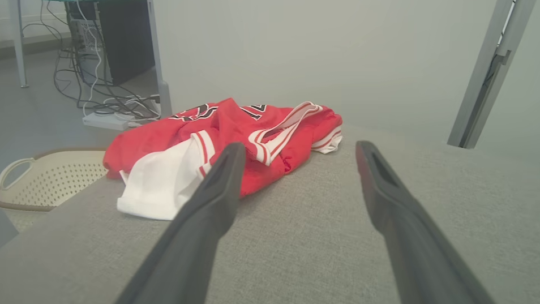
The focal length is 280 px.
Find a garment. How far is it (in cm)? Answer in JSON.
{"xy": [162, 155], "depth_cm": 31.0}
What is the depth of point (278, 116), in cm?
43.4
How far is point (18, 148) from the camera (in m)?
0.948
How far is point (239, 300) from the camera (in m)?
0.205
